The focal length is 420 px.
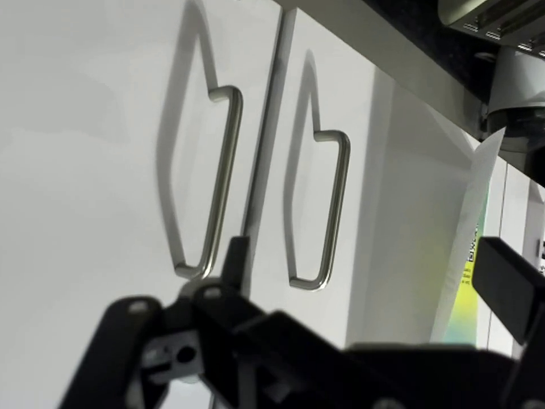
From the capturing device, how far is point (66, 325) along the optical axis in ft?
0.660

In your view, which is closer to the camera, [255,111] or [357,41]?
[255,111]

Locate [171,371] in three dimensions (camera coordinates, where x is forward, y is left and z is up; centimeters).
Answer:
(11.4, 2.8, -4.5)

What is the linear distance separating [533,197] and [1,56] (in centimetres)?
65.7

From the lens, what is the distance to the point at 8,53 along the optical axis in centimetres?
18.6

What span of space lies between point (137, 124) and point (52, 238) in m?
0.071

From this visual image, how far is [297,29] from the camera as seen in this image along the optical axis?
27.9 centimetres

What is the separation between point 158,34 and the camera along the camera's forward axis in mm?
228

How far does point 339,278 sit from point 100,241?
18.3cm

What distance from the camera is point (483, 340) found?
0.507m

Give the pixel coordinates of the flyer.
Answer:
(464, 284)

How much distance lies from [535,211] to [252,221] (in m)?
0.524

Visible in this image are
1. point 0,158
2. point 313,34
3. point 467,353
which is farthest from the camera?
point 313,34

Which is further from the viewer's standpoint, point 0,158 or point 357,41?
point 357,41

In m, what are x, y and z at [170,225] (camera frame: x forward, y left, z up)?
(0.234, 0.057, -0.012)

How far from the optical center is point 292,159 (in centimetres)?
28.5

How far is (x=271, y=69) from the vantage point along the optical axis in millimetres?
278

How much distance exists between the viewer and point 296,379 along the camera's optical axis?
7.9 cm
